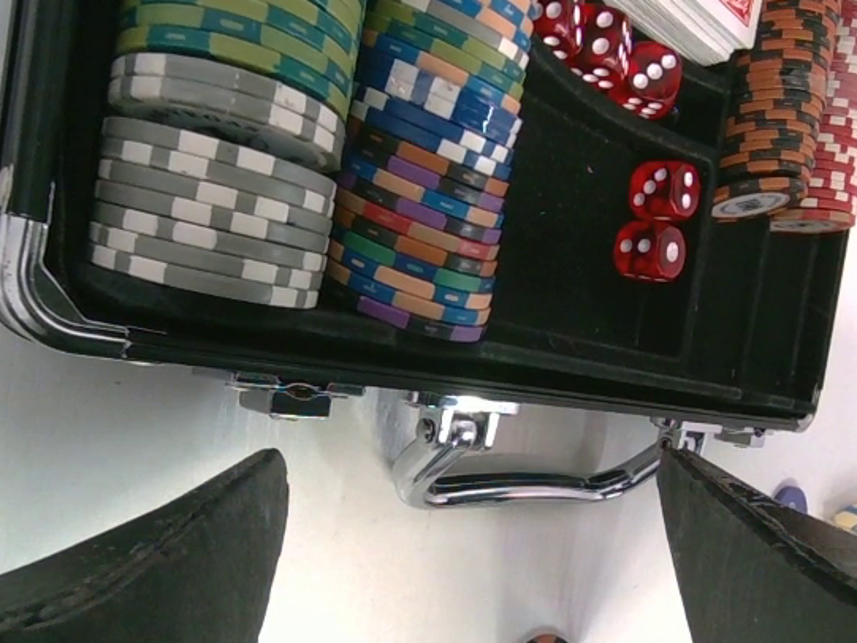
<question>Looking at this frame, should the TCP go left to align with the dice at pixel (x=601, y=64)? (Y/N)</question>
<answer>N</answer>
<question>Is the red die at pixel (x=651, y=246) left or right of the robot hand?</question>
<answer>right</answer>
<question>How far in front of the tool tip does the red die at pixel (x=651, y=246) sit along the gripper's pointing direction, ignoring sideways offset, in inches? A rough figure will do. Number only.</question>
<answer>4</answer>
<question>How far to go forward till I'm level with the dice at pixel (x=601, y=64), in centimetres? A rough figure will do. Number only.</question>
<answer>11</answer>
